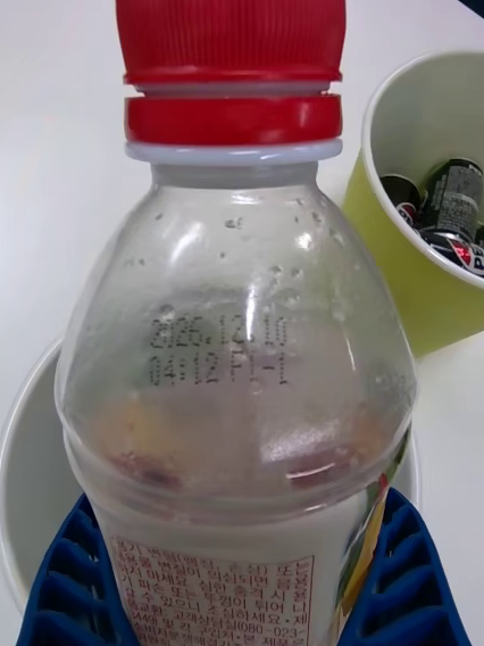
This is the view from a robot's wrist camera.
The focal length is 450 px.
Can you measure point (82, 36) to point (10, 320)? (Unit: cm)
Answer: around 39.1 centimeters
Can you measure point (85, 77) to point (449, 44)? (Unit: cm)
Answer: around 52.8 centimeters
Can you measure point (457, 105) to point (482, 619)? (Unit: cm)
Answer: around 46.2 centimeters
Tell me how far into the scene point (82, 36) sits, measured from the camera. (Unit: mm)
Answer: around 580 millimeters
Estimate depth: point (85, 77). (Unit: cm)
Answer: around 55.3 centimeters
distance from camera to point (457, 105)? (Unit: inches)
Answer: around 14.8 inches
